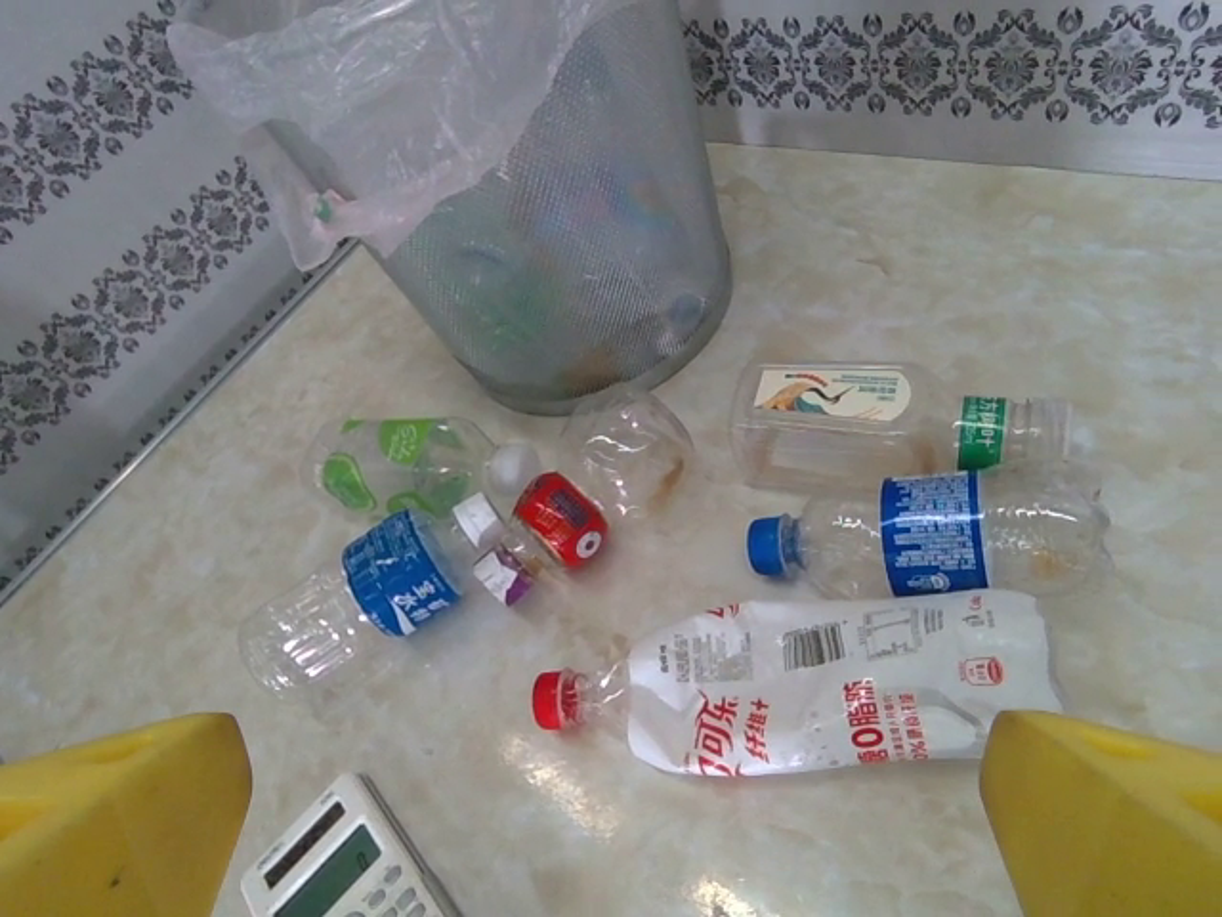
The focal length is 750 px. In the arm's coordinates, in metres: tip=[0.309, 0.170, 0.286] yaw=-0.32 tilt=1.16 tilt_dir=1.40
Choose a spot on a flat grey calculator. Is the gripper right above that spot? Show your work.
Flat grey calculator: at (344, 860)
Where the gripper would land: below the image
Error right in the image ~ -0.233 m
Error up in the image ~ 0.054 m
Image right, in the arm's axes = (cos(yaw), sin(yaw)) = (cos(-0.32), sin(-0.32)) = (0.949, -0.315)
Image up, in the arm's axes = (-sin(yaw), cos(yaw)) = (0.315, 0.949)
Move = error right * image right + error up * image up = -0.233 * (0.949, -0.315) + 0.054 * (0.315, 0.949) = (-0.204, 0.125) m
New position = tip + move = (0.309, 0.170) + (-0.204, 0.125) = (0.105, 0.295) m
Length of the move = sqrt((-0.204)**2 + 0.125**2) = 0.239 m
Lined up (within 0.02 m)? 0.239 >= 0.02, so no
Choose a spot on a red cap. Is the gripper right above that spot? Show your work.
Red cap: at (556, 700)
Where the gripper would land: below the image
Error right in the image ~ -0.112 m
Error up in the image ~ 0.113 m
Image right, in the arm's axes = (cos(yaw), sin(yaw)) = (cos(-0.32), sin(-0.32)) = (0.949, -0.315)
Image up, in the arm's axes = (-sin(yaw), cos(yaw)) = (0.315, 0.949)
Move = error right * image right + error up * image up = -0.112 * (0.949, -0.315) + 0.113 * (0.315, 0.949) = (-0.071, 0.143) m
New position = tip + move = (0.309, 0.170) + (-0.071, 0.143) = (0.238, 0.313) m
Length of the move = sqrt((-0.071)**2 + 0.143**2) = 0.160 m
Lined up (within 0.02 m)? 0.160 >= 0.02, so no
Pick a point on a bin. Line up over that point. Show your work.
Bin: at (573, 249)
Where the gripper would land: below the image
Error right in the image ~ -0.068 m
Error up in the image ~ 0.322 m
Image right, in the arm's axes = (cos(yaw), sin(yaw)) = (cos(-0.32), sin(-0.32)) = (0.949, -0.315)
Image up, in the arm's axes = (-sin(yaw), cos(yaw)) = (0.315, 0.949)
Move = error right * image right + error up * image up = -0.068 * (0.949, -0.315) + 0.322 * (0.315, 0.949) = (0.037, 0.327) m
New position = tip + move = (0.309, 0.170) + (0.037, 0.327) = (0.346, 0.497) m
Length of the move = sqrt(0.037**2 + 0.327**2) = 0.329 m
Lined up to begin with (within 0.02 m)? 0.329 >= 0.02, so no
